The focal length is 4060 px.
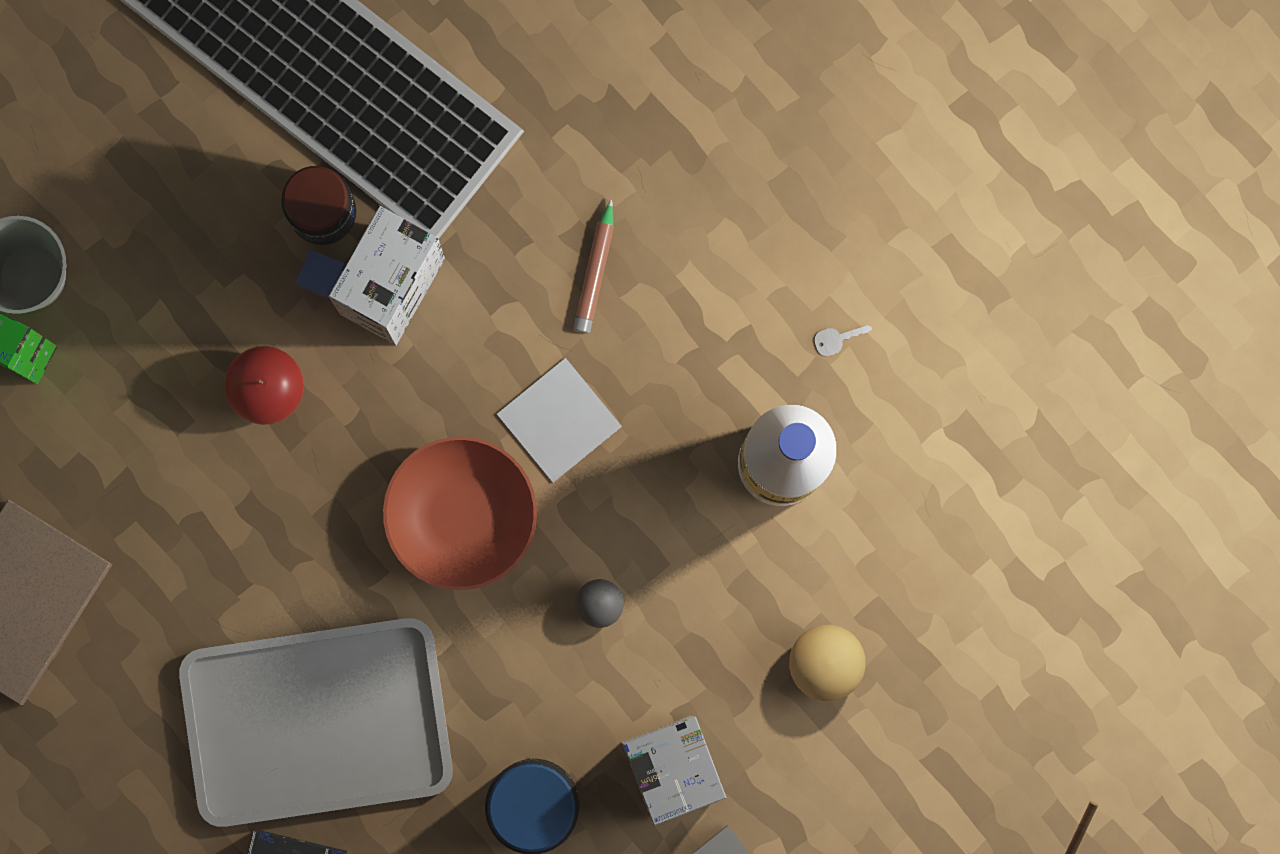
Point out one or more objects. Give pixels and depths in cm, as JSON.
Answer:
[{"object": "tray", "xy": [315, 722], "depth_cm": 356.3}, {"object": "box", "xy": [387, 275], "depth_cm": 342.9}]

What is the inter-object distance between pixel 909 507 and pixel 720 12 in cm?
47.1

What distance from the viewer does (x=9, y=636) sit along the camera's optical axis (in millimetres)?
3547

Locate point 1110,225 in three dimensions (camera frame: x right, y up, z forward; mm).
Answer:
(417, 179, 3603)

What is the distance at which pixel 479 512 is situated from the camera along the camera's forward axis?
3576mm

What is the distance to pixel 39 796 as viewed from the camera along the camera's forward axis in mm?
3558

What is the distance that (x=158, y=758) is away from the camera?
140.23 inches

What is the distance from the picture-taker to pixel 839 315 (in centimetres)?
359.5

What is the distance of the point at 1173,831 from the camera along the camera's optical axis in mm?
3567

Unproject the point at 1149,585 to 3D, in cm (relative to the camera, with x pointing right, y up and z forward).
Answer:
(44.9, -14.0, 358.2)

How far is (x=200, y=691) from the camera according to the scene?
3.563 meters

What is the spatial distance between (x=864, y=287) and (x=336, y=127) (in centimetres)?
48.8

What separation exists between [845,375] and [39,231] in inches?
28.22

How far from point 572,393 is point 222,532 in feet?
1.088

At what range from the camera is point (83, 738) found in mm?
3562
